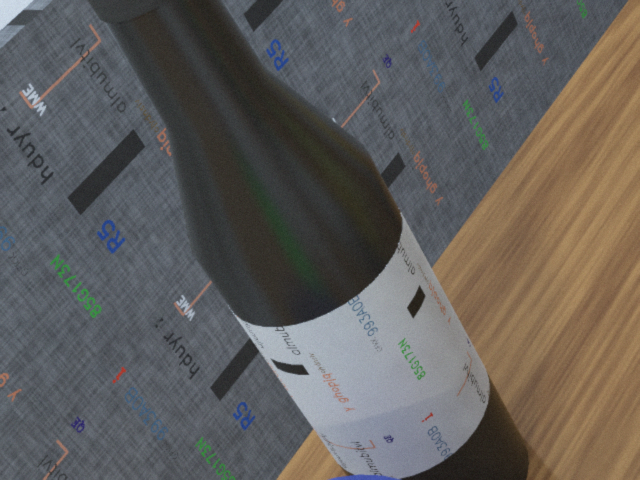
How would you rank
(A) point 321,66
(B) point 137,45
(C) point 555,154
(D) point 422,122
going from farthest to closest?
(D) point 422,122, (A) point 321,66, (C) point 555,154, (B) point 137,45

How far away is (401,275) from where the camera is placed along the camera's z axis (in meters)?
0.355

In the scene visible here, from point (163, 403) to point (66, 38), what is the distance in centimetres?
23.9

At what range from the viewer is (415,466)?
1.266 ft

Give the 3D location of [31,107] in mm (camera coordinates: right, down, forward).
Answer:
(-161, -74, 674)

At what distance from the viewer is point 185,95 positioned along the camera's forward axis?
31.6cm

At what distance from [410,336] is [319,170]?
6.3 cm

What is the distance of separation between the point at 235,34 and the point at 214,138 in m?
0.028

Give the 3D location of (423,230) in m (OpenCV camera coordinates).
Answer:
(0.080, -0.007, 0.934)

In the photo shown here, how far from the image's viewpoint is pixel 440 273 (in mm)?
519

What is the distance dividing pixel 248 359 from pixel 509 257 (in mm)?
345

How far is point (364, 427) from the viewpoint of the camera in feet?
1.229

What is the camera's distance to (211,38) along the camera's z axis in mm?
311

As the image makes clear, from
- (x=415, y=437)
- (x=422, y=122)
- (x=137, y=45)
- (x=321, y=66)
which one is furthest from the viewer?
(x=422, y=122)

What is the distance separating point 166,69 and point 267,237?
0.176 feet

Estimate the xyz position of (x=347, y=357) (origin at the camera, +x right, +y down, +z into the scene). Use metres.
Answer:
(0.008, 0.035, 0.355)

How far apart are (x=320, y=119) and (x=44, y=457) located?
17.17 inches

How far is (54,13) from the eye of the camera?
0.677 meters

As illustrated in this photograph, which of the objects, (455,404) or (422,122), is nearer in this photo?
(455,404)

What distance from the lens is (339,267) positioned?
0.338 meters

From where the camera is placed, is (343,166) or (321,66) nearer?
(343,166)

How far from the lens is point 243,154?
32.3 centimetres

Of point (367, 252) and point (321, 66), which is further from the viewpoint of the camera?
point (321, 66)
